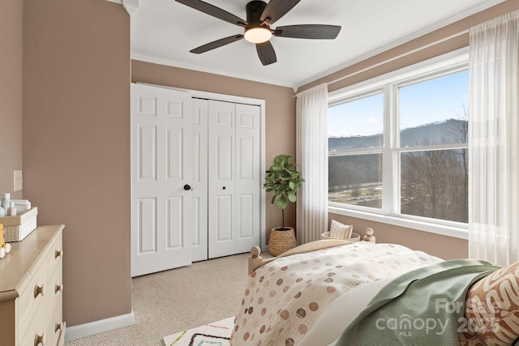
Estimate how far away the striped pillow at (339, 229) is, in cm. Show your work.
Opposite edges: (330, 229), (352, 229)
Actual size ~ 28.4 cm
Size in pixels = 352 - 330 = 22 px
Focal length ~ 290 px
Depth = focal length * actual size / size in pixels = 290 * 28.4 / 22 = 374.4 cm
